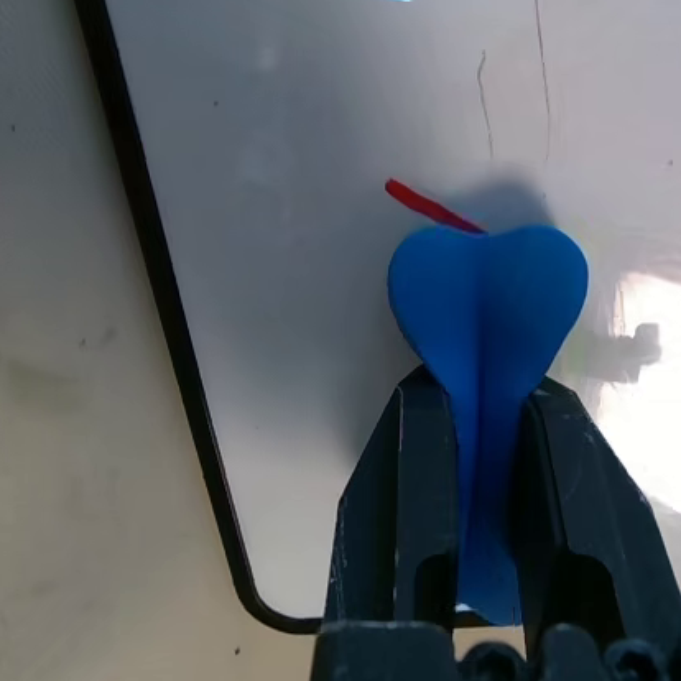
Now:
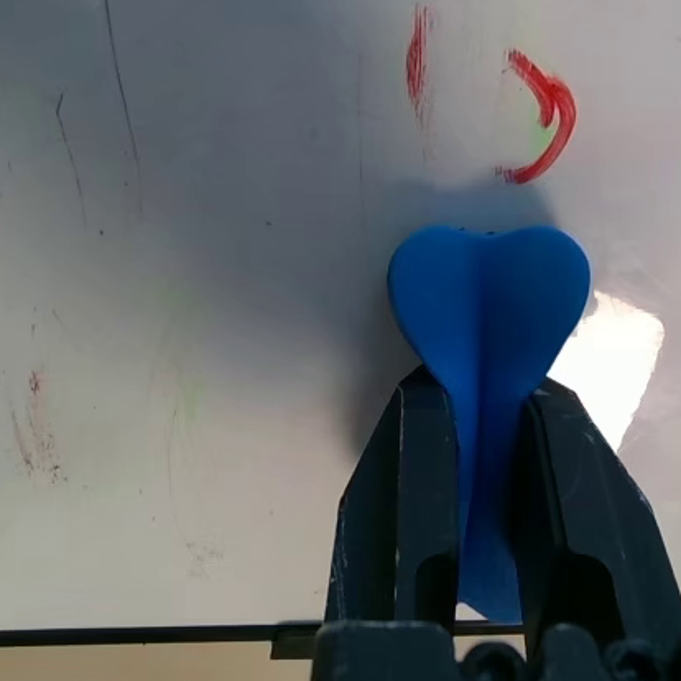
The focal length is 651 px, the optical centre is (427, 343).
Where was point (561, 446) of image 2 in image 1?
on the gripper
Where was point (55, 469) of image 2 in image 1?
hidden
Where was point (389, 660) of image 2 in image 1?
on the gripper
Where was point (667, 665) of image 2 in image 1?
on the gripper
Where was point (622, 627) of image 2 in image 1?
on the gripper
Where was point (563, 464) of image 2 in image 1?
on the gripper
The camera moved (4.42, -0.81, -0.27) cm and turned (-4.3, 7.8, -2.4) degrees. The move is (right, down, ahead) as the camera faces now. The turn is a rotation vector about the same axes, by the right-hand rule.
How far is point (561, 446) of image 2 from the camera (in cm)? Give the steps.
In image 1: it moves with the camera, so can't triangulate
Depth: about 9.5 cm
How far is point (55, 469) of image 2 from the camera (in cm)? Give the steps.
In image 1: hidden, so can't triangulate
Depth: about 14.0 cm
